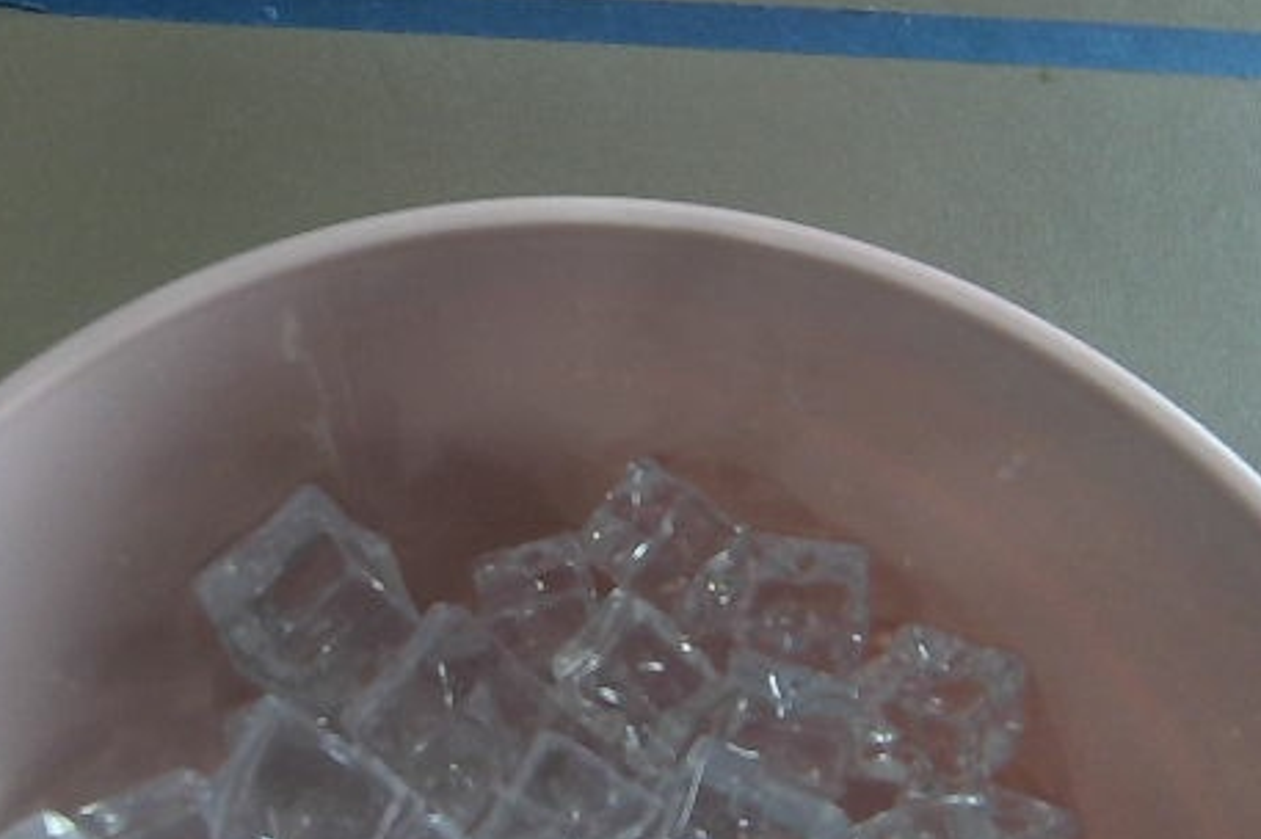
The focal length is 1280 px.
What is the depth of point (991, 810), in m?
0.186
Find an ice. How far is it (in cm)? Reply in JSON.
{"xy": [304, 603], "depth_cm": 18.7}
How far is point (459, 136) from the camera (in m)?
0.252
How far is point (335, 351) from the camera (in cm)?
16.1
